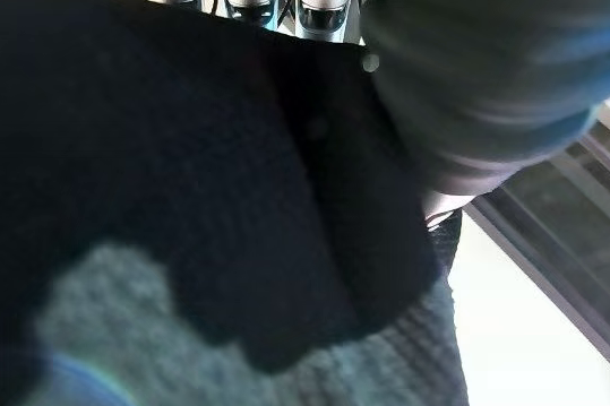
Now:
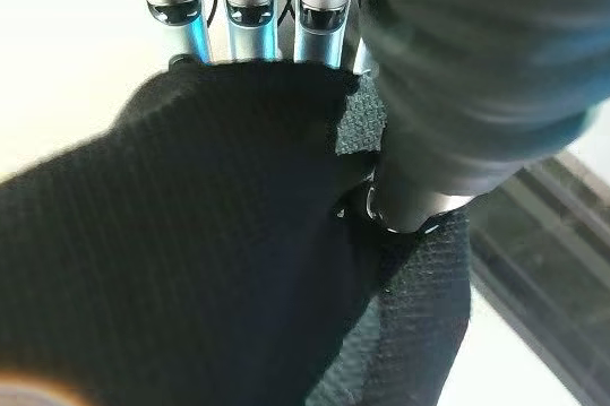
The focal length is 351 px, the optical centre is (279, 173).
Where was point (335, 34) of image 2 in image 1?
on the gripper
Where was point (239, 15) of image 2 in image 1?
on the gripper
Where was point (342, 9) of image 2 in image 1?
on the gripper
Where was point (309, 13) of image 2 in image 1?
on the gripper
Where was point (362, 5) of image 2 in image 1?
on the gripper
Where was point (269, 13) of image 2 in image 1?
on the gripper
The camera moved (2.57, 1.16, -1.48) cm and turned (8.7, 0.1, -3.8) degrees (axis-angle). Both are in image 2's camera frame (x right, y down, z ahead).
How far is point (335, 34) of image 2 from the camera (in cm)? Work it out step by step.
Same point in image 1: it moves with the camera, so can't triangulate
Depth by eye ≈ 13.7 cm
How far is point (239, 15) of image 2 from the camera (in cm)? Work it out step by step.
Same point in image 1: it moves with the camera, so can't triangulate
Depth by eye ≈ 12.6 cm
